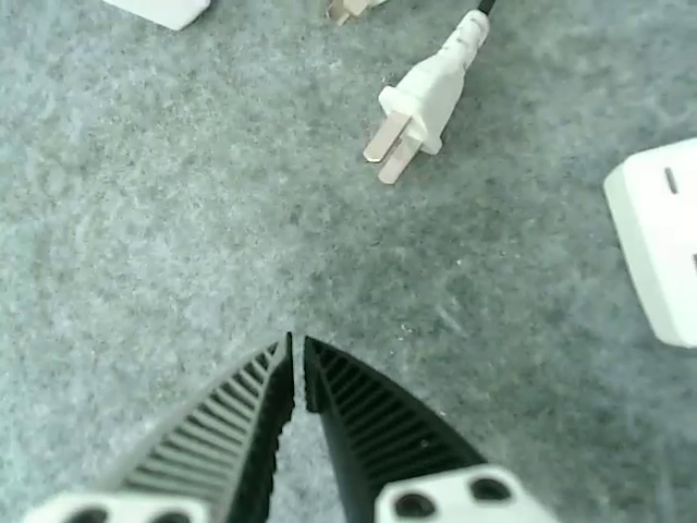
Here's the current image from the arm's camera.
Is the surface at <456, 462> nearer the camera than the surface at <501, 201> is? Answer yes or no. Yes.
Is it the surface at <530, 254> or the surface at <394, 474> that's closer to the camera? The surface at <394, 474>.
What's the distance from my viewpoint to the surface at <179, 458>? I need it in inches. Around 3.4 inches.
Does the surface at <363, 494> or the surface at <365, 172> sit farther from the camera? The surface at <365, 172>.
